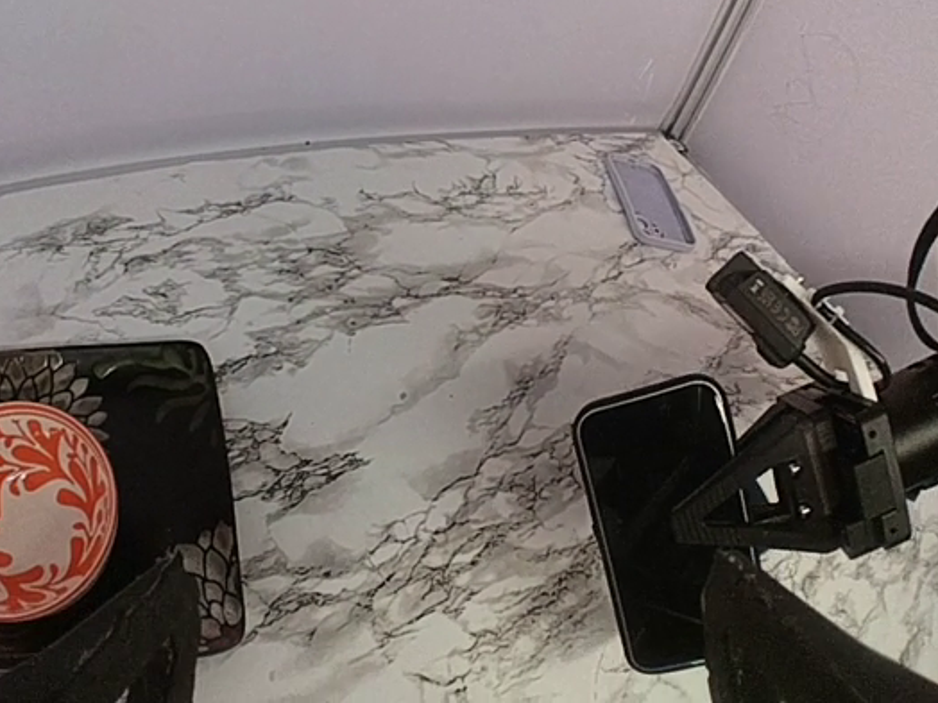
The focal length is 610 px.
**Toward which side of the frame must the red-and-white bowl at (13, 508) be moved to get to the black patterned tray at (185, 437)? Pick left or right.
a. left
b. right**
b. right

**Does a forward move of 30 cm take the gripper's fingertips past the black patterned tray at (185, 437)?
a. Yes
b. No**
a. Yes

